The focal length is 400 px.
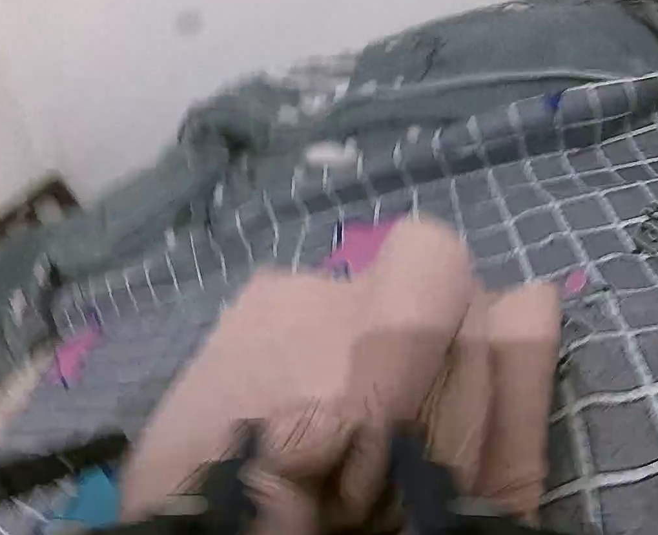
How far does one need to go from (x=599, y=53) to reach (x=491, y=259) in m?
0.290

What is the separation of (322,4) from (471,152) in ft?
1.814

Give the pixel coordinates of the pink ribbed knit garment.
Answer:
[354,355]

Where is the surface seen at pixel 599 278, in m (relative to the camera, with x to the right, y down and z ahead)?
(0.170, 0.001, 0.210)

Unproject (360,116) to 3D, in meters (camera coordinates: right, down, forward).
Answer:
(0.037, -0.181, 0.451)

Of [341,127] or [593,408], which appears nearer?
[593,408]

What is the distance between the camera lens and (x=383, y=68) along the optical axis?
48.3 centimetres

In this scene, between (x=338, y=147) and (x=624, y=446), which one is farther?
(x=338, y=147)

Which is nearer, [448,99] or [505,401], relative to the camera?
[505,401]

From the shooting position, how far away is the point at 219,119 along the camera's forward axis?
0.506 metres

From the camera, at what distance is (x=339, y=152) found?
0.457 metres

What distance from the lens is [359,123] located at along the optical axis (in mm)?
452

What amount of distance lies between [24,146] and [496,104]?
138.6 centimetres

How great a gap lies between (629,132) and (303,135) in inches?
15.10

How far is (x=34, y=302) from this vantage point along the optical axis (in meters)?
0.628

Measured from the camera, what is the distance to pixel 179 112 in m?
0.911

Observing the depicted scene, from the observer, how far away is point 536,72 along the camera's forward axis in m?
0.343

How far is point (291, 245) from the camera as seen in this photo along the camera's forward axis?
0.447 metres
